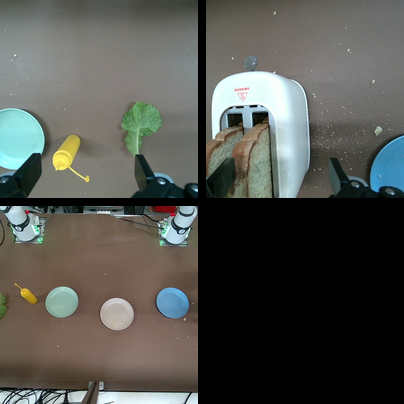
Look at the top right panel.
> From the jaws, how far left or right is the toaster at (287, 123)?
About 3 mm right, I think.
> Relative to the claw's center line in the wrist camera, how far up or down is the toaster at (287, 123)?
25 mm up in the wrist view.
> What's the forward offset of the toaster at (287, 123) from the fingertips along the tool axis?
The toaster at (287, 123): 62 mm.
